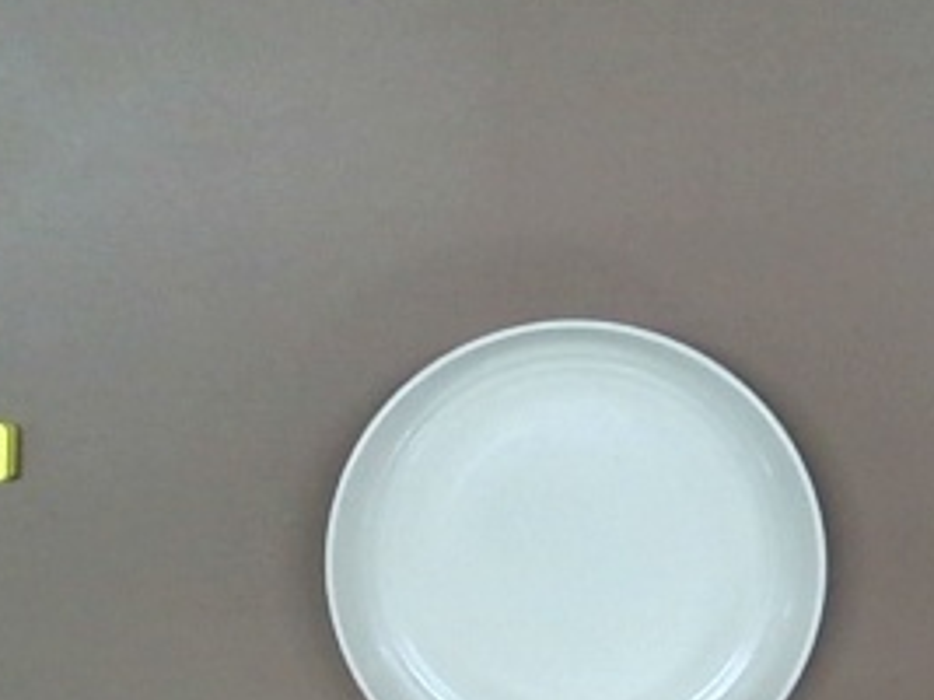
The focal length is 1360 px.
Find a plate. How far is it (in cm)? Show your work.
Position in the image: (575, 554)
Endpoints: (327, 563), (823, 563)
Size in the image = 823 − 327 = 496 px
Physical size ≈ 19.9 cm
Distance = focal length × physical size / size in the image = 1360 × 19.9 / 496 = 54.6 cm
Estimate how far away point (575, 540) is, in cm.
55.7
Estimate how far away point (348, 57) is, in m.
0.529
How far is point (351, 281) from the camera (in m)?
0.545
